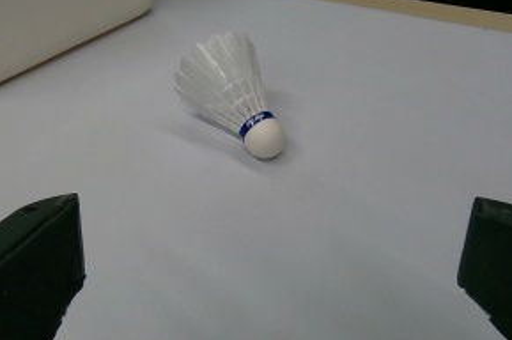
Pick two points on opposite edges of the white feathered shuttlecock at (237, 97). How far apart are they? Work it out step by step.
Physical size ≈ 5.0 cm
Opposite edges: (194, 113), (263, 89)
Size in the image = √((263 - 194)² + (113 - 89)²) = 73 px
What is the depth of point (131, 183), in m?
0.238
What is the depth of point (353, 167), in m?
0.225
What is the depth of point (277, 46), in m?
0.351
